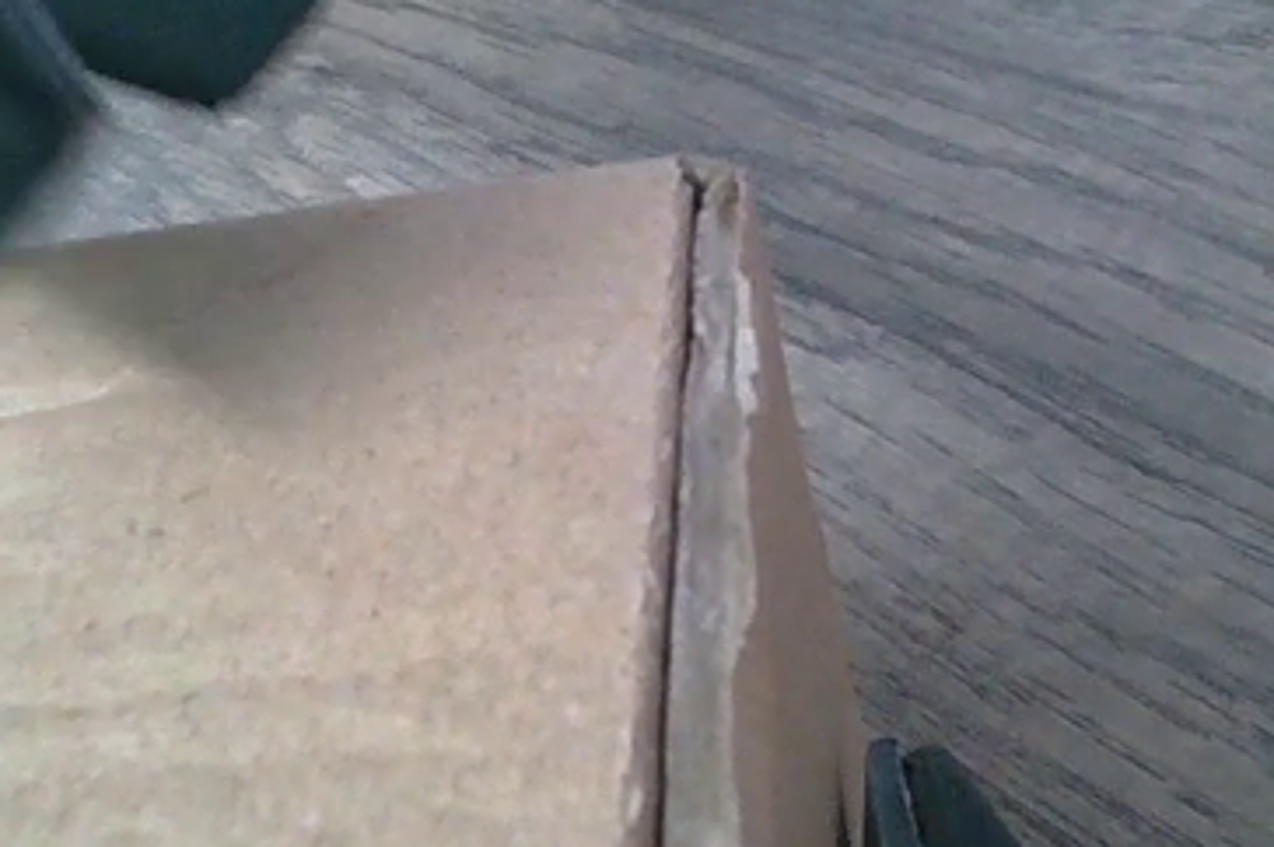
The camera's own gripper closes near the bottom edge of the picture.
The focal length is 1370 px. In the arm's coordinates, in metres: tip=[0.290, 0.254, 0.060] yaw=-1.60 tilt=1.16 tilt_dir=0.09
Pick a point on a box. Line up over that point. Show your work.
Box: at (250, 694)
Going straight down, the gripper lands at: (799, 829)
Gap right in the picture: about -0.011 m
Gap up in the picture: about -0.011 m (as if seen from straight overhead; perspective puts the point's pixel above the landing spot)
Picture right, in the arm's axes = (cos(yaw), sin(yaw)) = (cos(-1.60), sin(-1.60)) = (-0.029, -1.000)
Picture up, in the arm's axes = (-sin(yaw), cos(yaw)) = (1.000, -0.029)
Move = gap right * picture right + gap up * picture up = -0.011 * (-0.029, -1.000) + (-0.011) * (1.000, -0.029) = (-0.011, 0.011) m
New position = tip + move = (0.290, 0.254) + (-0.011, 0.011) = (0.279, 0.265) m
Distance to move = sqrt((-0.011)^2 + 0.011^2) = 0.016 m
Lined up already (within 0.02 m)? 0.016 < 0.02, so yes
